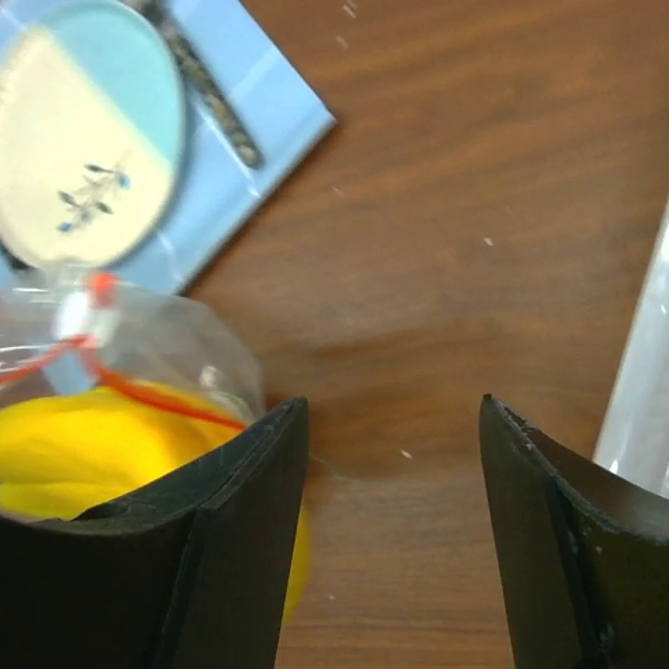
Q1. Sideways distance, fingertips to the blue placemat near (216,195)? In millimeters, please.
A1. Lining my fingers up with the blue placemat near (216,195) takes a sideways move of 125 millimeters left.

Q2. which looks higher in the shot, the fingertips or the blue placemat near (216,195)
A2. The blue placemat near (216,195) is higher in the shot.

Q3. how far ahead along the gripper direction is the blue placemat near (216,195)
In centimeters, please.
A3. The axial distance from the jaws to the blue placemat near (216,195) is 24.2 centimeters.

